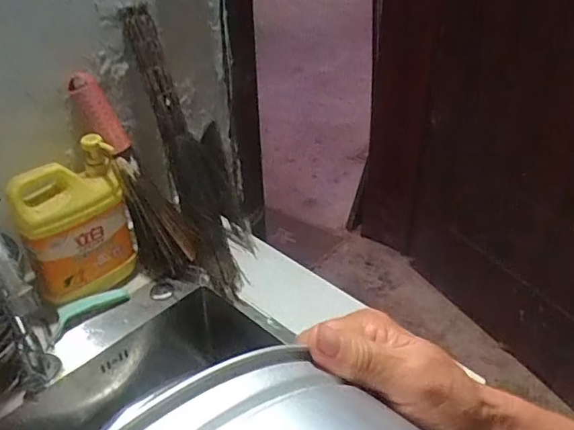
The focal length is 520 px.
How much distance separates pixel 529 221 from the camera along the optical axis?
1.283 m

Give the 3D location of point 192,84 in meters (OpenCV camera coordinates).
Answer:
(-0.159, -0.220, 0.873)

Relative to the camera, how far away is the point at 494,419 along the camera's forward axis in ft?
0.900

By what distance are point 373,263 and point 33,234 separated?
5.154 ft

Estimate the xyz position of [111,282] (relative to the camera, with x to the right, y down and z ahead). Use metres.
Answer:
(-0.271, 0.104, 0.799)

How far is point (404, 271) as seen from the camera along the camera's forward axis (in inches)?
80.13

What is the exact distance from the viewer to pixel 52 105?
0.714 meters

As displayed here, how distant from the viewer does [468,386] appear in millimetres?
271

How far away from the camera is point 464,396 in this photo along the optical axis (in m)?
0.265

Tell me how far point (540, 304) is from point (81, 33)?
1334 millimetres

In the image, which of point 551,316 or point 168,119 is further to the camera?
point 551,316

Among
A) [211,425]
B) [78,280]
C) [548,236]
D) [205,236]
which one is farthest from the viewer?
[548,236]

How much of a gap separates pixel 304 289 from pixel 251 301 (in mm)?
88

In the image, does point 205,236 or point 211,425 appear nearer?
point 211,425

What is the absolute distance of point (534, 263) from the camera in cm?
139.2

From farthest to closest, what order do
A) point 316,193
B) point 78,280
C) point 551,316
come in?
point 316,193, point 551,316, point 78,280

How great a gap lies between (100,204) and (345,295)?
385 mm

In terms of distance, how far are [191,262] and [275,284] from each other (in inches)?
5.44

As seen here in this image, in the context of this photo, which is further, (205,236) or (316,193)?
(316,193)

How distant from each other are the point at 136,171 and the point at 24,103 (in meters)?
0.169

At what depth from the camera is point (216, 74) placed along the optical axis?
0.910 meters

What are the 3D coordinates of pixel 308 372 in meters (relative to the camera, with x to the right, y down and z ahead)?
(0.010, 0.070, 0.232)

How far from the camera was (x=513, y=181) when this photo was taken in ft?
4.000
